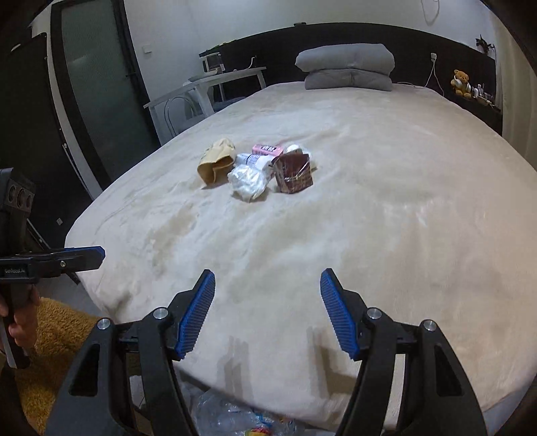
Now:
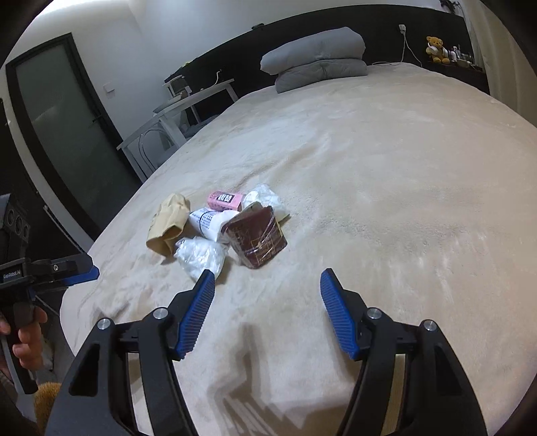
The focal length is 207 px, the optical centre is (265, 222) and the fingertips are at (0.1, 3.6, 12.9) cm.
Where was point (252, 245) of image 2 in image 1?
[292, 175]
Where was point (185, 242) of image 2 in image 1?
[240, 165]
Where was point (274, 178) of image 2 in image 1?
[305, 144]
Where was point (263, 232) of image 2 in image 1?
[301, 169]
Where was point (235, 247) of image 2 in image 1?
[278, 175]
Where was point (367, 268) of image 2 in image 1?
[368, 202]
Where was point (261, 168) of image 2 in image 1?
[295, 137]
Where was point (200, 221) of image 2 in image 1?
[247, 159]
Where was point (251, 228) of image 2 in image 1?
[294, 163]
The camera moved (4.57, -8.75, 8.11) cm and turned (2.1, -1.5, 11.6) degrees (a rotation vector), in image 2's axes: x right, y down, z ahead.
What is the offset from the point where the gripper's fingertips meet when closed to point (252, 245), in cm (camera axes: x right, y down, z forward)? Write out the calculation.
Match in image 1: (292, 175)
Lens distortion: small
Corrected for the turn = (292, 175) rotated by (-2.1, 1.5, -11.6) degrees = (288, 178)
Parallax in y = 178 - 245 = -67 px
Pixels from centre = 178 - 222 = -44 px
Depth = (focal length * move down - pixels from centre * move ahead) / parallax = (207 * (-8.75) - (-44) * 8.11) / (-67) = (-1811.25 - (-356.84)) / (-67) = -1454.41 / (-67) = 21.7 cm
Right of the camera = (x - centre x) * depth / focal length = (252 - 265) * 21.7 / 207 = -1.4 cm
Down from the camera = (y - centre y) * depth / focal length = (245 - 222) * 21.7 / 207 = 2.4 cm
Offset = (right, down, depth) - fingertips = (-1.4, 2.4, 21.7) - (0.1, 3.6, 12.9) = (-1.5, -1.2, 8.8) cm
Would closing now pinch that exact spot? no
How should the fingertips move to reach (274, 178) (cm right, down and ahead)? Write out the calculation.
Match in image 1: (305, 144)
Lens distortion: too large to triangulate
Depth: about 31.1 cm
Right of the camera: about 1.3 cm
Down from the camera: about -6.8 cm
Offset = (right, down, depth) - fingertips = (1.3, -6.8, 31.1) - (0.1, 3.6, 12.9) = (1.2, -10.4, 18.2) cm
Would closing now pinch that exact spot? no
